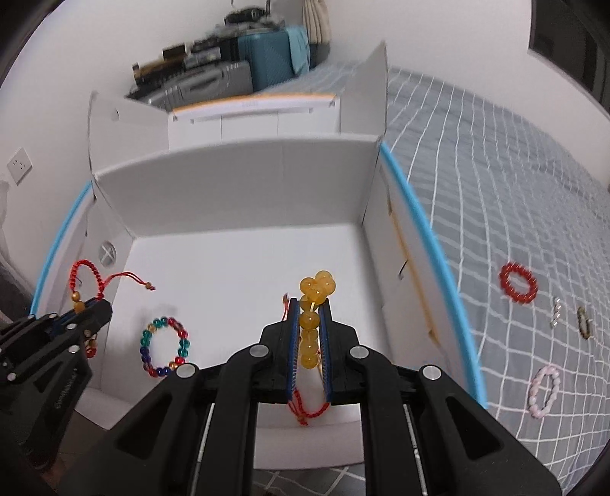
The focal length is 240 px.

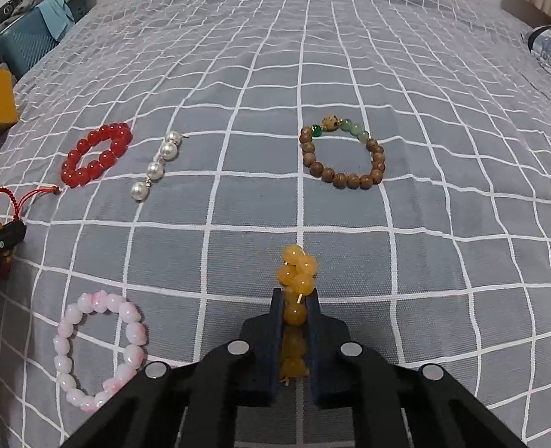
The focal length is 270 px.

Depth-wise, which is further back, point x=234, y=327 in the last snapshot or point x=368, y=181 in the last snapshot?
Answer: point x=368, y=181 in the last snapshot
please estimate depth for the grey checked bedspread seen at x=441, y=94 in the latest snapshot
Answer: approx. 8.0 in
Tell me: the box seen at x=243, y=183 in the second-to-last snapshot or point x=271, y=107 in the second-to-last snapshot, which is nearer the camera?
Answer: the box seen at x=243, y=183 in the second-to-last snapshot
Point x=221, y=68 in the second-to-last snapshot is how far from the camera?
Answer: approx. 22.9 in
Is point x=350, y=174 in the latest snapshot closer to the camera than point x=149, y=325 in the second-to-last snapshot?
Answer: yes
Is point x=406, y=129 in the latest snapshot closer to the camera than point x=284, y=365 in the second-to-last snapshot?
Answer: no
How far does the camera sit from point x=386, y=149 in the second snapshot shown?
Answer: approx. 6.4 in
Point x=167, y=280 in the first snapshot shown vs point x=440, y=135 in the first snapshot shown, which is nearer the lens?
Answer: point x=167, y=280 in the first snapshot shown
